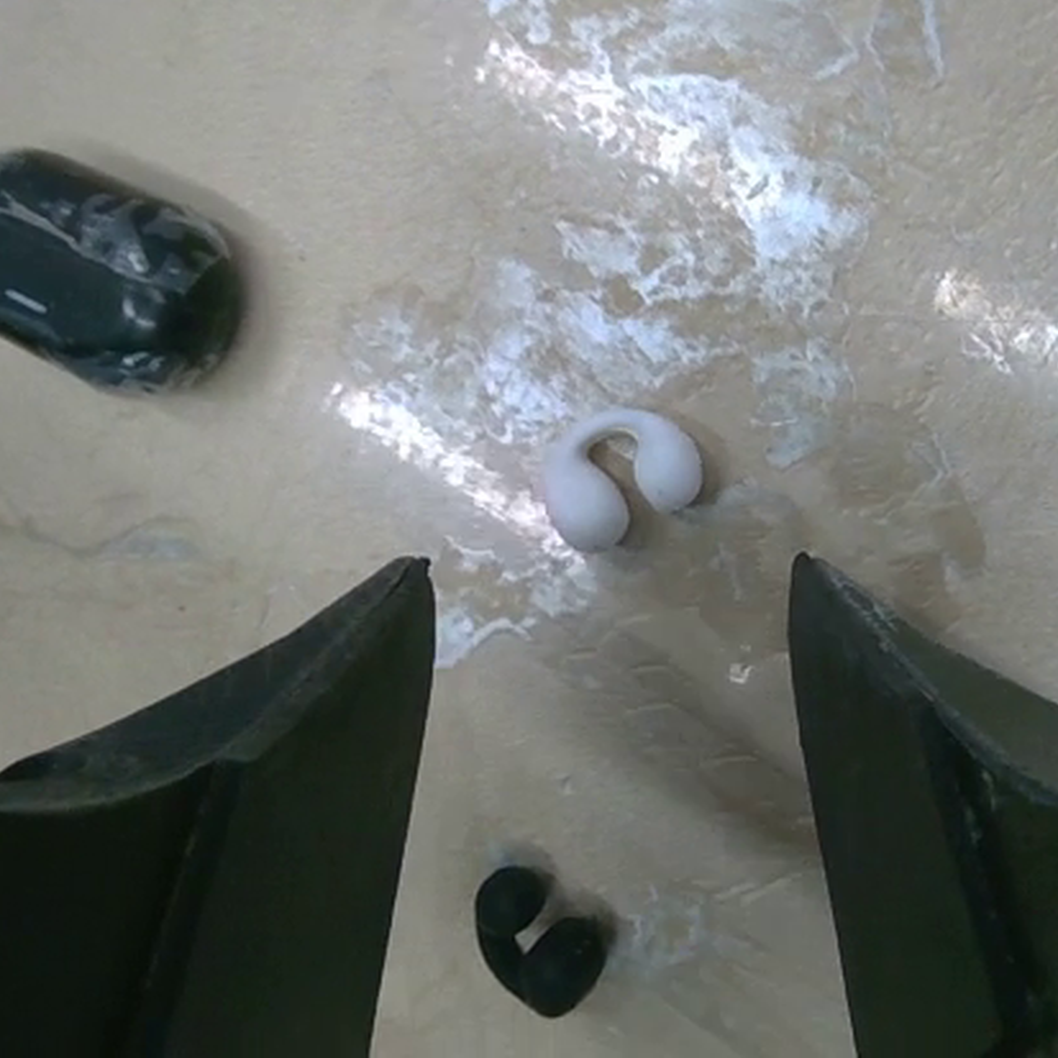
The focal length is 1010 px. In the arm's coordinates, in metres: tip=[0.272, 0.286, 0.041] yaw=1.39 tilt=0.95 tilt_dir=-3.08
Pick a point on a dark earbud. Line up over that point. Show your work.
Dark earbud: pixel (554, 974)
Going straight down, the gripper lands at: (666, 564)
Offset right in the picture: about -0.018 m
Offset up in the picture: about -0.071 m
Picture right, in the arm's axes = (cos(yaw), sin(yaw)) = (cos(1.39), sin(1.39)) = (0.180, 0.984)
Picture up, in the arm's axes = (-sin(yaw), cos(yaw)) = (-0.984, 0.180)
Move = offset right * picture right + offset up * picture up = -0.018 * (0.180, 0.984) + (-0.071) * (-0.984, 0.180) = (0.067, -0.030) m
Goal = tip + move = (0.272, 0.286) + (0.067, -0.030) = (0.339, 0.256) m
Distance to move = sqrt(0.067^2 + (-0.030)^2) = 0.073 m
Lined up to begin with (within 0.02 m)? 0.073 >= 0.02, so no
